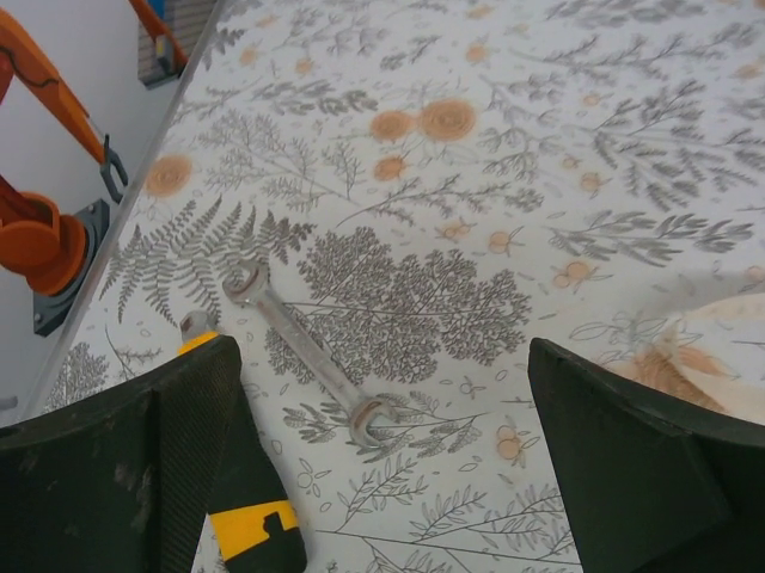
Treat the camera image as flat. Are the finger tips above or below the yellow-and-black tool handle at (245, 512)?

Above

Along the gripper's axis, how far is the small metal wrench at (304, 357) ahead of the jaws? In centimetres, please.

6.2 cm

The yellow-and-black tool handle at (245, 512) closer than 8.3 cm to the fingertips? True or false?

False

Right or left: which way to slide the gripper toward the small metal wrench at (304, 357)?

Left

